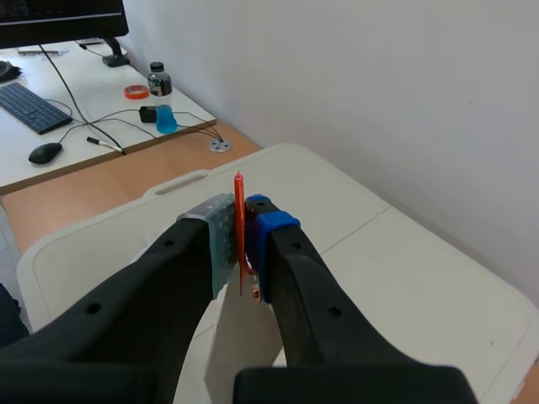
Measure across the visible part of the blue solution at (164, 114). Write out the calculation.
True size ~ 8.9 cm
Opposite edges: (162, 105), (168, 133)
Apparent size = sqrt((168 - 162)**2 + (133 - 105)**2) = 29 px
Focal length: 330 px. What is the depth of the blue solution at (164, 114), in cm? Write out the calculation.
Depth = focal length * true size / apparent size = 330 * 8.9 / 29 = 101.3 cm
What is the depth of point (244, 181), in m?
0.614
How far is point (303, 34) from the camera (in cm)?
76.4
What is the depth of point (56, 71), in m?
1.392
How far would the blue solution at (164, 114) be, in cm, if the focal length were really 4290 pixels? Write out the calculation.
Depth = focal length * true size / apparent size = 4290 * 8.9 / 29 = 1316.6 cm
